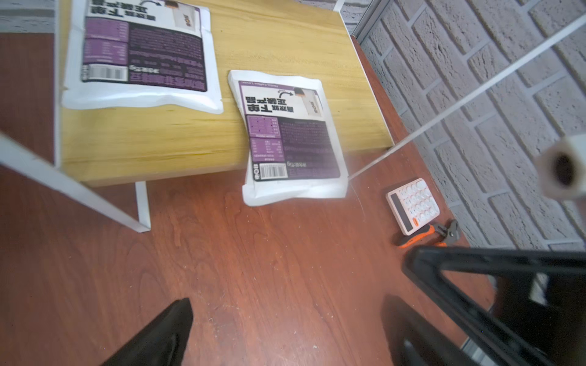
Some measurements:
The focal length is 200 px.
Question: What distance is the spot at pixel 169,272 from the camera at?
Answer: That's 10.4 in.

Question: What distance is the spot at pixel 46,351 from the camera at?
Answer: That's 8.2 in.

Question: What distance is the spot at pixel 66,134 from the camera at?
Answer: That's 5.2 in.

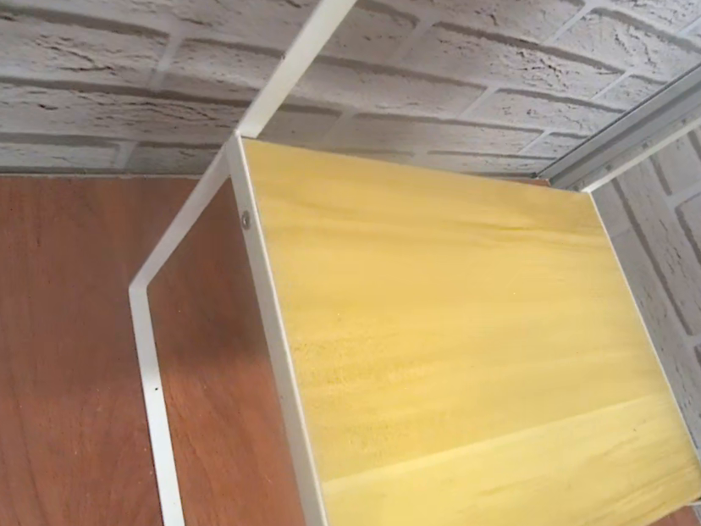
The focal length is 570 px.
Question: What distance is the spot at pixel 439,506 from the camera at?
Answer: That's 8.9 in.

Question: What distance is the spot at pixel 305,246 from the camera at?
Answer: That's 9.4 in.

Question: What distance is the spot at pixel 651,399 from the camera at?
Answer: That's 14.0 in.

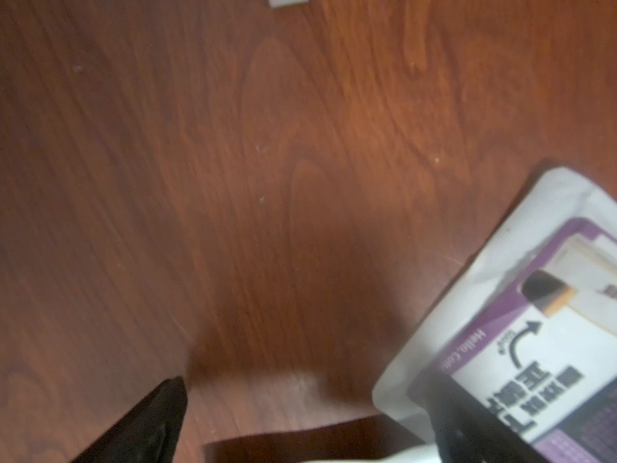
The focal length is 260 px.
Question: What distance is the spot at pixel 538,211 from the camera at?
Answer: That's 3.5 in.

Question: What distance is the spot at pixel 195,206 from the camera at?
Answer: That's 3.7 in.

Question: What distance is the spot at pixel 615,248 from the camera at?
Answer: That's 3.4 in.

